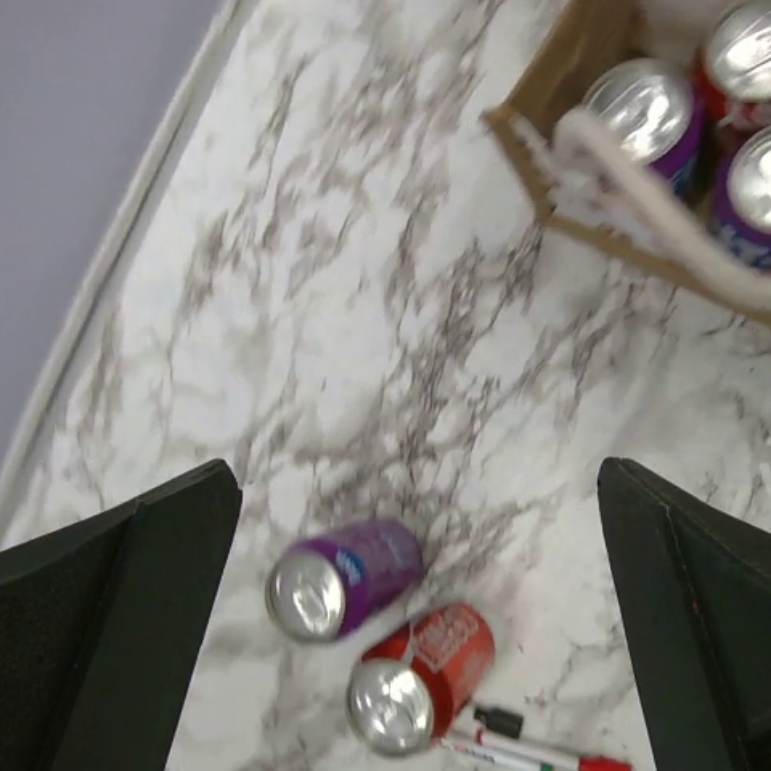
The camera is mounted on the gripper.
Teleop here, how wide is the purple can at (336, 577) so I can set the jaws?
(A) 3.8 cm (B) 5.7 cm (C) 8.6 cm
=> (B)
For a two-finger grasp, how wide is the Coke can at (412, 683)?
(A) 0.7 cm (B) 2.8 cm (C) 5.6 cm (D) 1.4 cm
=> (C)
The purple can at (336, 577) is how far from the camera?
(A) 36.0 cm (B) 16.8 cm
=> (A)
Depth of the red cola can at (765, 65) from the viewer?
(A) 284.4 cm (B) 133.6 cm (C) 62.8 cm (D) 29.5 cm
=> (D)
What's the depth of the Coke can at (412, 683) in this frame?
(A) 17.8 cm (B) 34.0 cm
=> (B)
